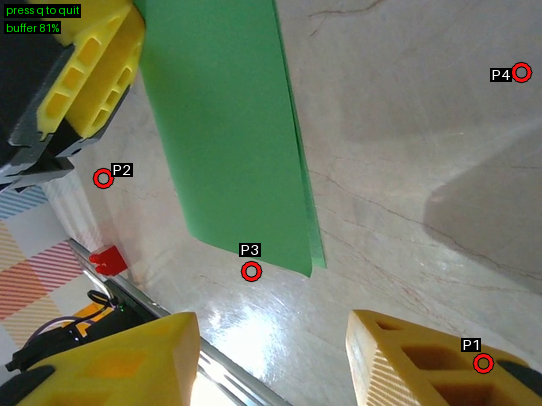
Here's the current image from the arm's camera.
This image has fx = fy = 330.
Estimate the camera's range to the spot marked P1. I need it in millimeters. 61 mm
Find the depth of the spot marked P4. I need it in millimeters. 68 mm
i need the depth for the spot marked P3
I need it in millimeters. 187 mm
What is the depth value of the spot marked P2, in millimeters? 301 mm
